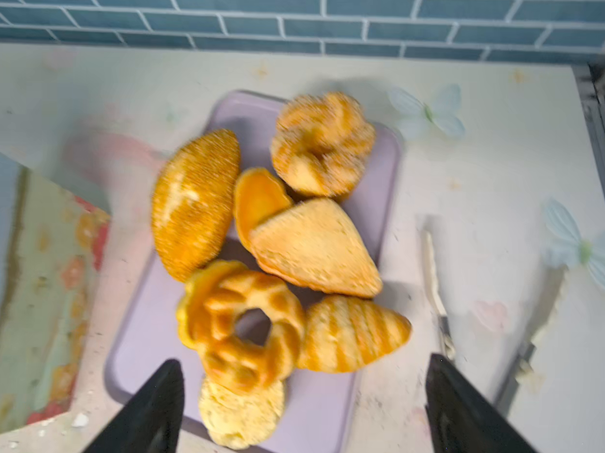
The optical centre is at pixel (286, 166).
[request] What is the position of the striped golden croissant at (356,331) relative to the gripper's fingertip point, as x, y, z in cm with camera axes x right, y down, z forward?
[reply] 5.8, 8.3, 22.9
